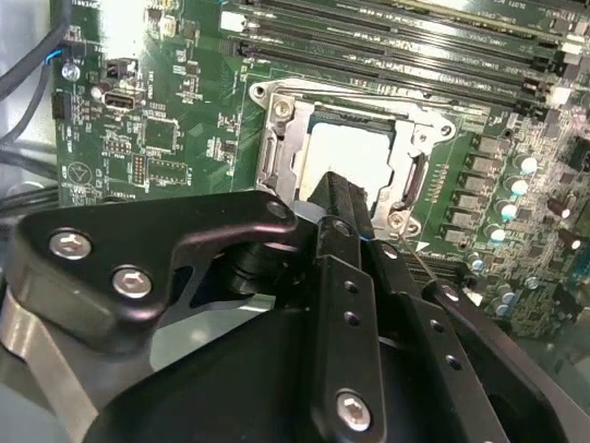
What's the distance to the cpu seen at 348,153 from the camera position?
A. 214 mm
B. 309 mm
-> A
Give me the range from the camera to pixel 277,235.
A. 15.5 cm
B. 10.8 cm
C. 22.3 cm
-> B
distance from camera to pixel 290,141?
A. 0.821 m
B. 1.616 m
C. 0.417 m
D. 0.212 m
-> D
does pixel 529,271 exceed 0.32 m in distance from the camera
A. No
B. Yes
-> A
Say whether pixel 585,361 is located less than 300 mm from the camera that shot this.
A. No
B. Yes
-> B
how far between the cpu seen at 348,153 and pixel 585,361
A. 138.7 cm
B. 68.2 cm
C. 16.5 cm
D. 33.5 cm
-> C
